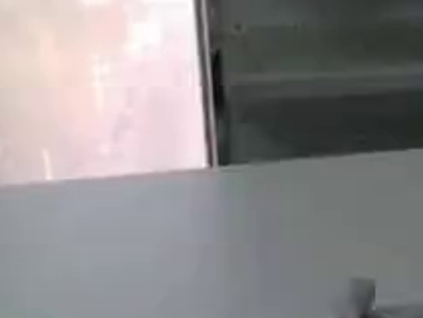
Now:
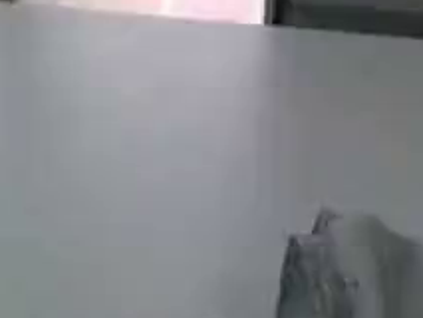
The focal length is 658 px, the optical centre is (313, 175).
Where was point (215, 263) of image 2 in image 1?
out of view
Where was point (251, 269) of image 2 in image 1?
out of view
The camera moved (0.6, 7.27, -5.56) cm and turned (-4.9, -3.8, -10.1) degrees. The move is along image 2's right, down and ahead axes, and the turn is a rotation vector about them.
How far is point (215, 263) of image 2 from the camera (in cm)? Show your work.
Same point in image 1: out of view, so can't triangulate
Depth by eye ~ 26.9 cm
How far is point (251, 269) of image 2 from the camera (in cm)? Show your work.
Same point in image 1: out of view, so can't triangulate
Depth by eye ~ 26.7 cm
